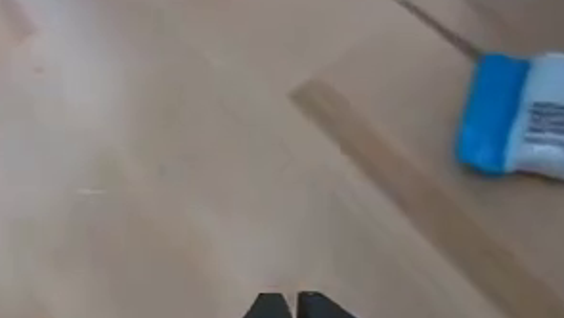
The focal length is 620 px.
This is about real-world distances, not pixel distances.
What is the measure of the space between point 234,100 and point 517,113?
0.076 meters

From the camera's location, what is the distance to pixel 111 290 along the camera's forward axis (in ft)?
0.530

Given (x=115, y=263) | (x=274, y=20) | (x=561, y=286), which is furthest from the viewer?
(x=274, y=20)

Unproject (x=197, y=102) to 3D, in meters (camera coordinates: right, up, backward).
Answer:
(-0.025, 0.016, -0.185)

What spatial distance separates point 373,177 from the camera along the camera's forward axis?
164 millimetres

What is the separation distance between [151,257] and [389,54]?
8.7cm

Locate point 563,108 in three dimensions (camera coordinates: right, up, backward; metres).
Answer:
(0.066, 0.011, -0.151)

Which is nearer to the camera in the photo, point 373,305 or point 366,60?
point 373,305

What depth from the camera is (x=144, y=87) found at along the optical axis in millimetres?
191

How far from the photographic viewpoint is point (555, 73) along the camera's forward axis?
15.5 centimetres

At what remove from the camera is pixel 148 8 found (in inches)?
8.10

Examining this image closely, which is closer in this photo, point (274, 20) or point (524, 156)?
point (524, 156)

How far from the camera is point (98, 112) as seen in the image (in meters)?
0.190

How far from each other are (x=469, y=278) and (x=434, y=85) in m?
0.055

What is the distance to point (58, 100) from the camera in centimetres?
19.4

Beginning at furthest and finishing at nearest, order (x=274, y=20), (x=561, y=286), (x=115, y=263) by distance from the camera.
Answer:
(x=274, y=20) → (x=115, y=263) → (x=561, y=286)

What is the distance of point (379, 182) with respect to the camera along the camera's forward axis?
0.163 metres

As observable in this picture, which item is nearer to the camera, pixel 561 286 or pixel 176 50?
pixel 561 286

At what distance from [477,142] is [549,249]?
0.100 ft

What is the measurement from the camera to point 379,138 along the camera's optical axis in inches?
6.67

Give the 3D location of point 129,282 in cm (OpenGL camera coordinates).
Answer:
(-4.1, -3.3, -16.2)

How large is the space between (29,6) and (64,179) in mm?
72

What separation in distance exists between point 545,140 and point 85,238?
0.121m
